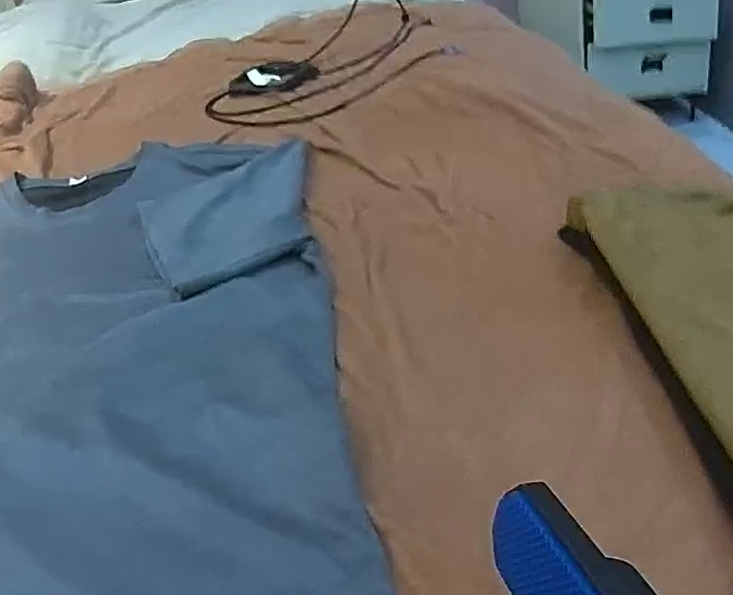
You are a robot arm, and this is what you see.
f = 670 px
Query: How far is it from the surface at (431,195) over to the surface at (322,273)? No need to be exact.
Result: 16 cm
Query: Find the distance between the surface at (322,273) and the camera. No need to be exact.
Result: 57 cm
Query: From the camera, how far is the surface at (403,220)? No need to be exact.
Result: 64 cm
Query: Let me know the depth of the surface at (4,574). No need to be exact.
Result: 36 cm
